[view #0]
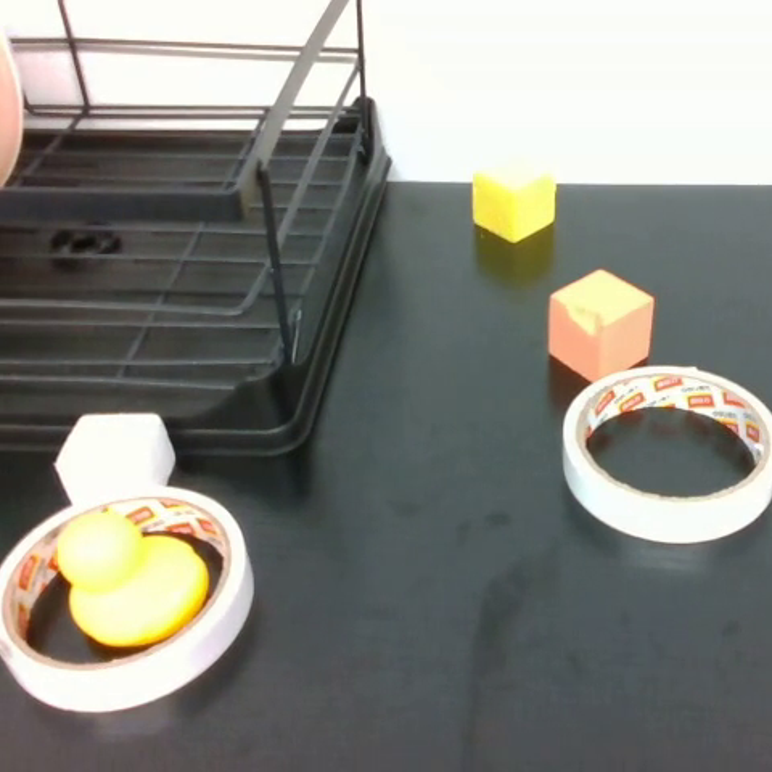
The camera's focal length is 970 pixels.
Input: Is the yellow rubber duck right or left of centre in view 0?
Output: left
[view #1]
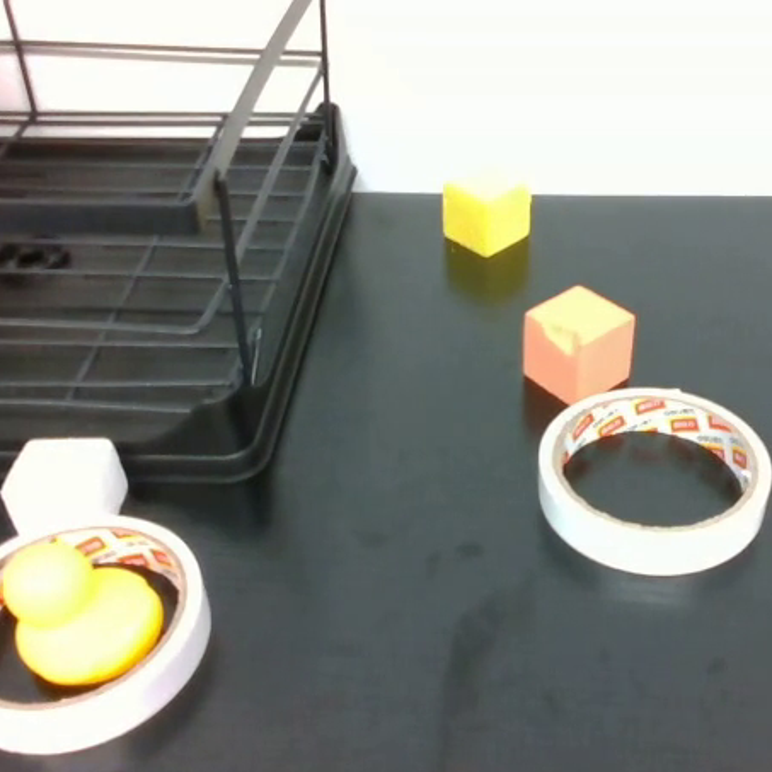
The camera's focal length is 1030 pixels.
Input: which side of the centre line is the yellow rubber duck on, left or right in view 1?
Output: left
